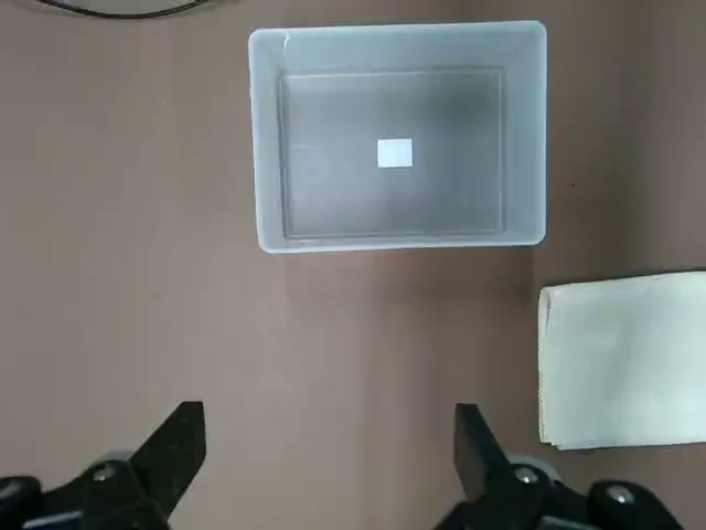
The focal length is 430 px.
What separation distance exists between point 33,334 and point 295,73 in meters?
0.50

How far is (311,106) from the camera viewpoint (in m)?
0.56

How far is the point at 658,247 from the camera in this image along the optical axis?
578 mm

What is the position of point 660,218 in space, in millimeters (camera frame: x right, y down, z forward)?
(413, -72, 574)

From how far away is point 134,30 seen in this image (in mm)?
548

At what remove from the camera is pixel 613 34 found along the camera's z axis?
549 millimetres

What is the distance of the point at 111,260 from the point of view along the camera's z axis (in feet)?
1.89

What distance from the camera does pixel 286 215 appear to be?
0.57 m

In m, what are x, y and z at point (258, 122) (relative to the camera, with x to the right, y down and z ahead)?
(-0.109, -0.168, 0.482)

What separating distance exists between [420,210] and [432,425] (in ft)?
0.98

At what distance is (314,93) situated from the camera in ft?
1.83

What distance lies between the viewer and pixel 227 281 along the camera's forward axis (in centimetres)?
58.0

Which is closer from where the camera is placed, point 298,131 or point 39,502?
point 39,502

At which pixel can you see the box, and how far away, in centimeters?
(266, 142), 50.9 centimeters

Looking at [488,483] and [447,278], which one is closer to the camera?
[488,483]

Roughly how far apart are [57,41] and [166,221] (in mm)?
266

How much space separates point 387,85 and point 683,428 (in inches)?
24.00

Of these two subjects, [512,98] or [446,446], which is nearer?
[512,98]
